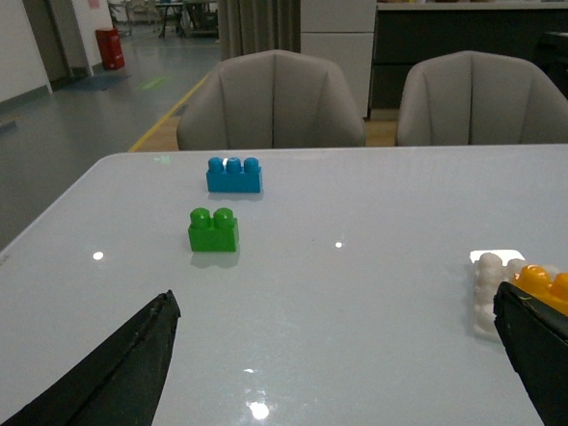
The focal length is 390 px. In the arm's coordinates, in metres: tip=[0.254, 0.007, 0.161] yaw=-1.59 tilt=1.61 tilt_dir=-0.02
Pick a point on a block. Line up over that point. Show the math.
Block: at (553, 290)
Spot straight below the gripper: below the image
Error right in the image ≈ 0.271 m
Error up in the image ≈ 0.226 m
Image right, in the arm's axes = (cos(yaw), sin(yaw)) = (cos(-1.59), sin(-1.59)) = (-0.019, -1.000)
Image up, in the arm's axes = (-sin(yaw), cos(yaw)) = (1.000, -0.019)
Move = error right · image right + error up · image up = 0.271 · (-0.019, -1.000) + 0.226 · (1.000, -0.019) = (0.221, -0.275) m
Target = tip + move = (0.254, 0.007) + (0.221, -0.275) = (0.475, -0.268) m
Length of the move = √(0.221² + (-0.275)²) = 0.353 m
Lined up before the move (within 0.02 m)? 0.353 ≥ 0.02, so no
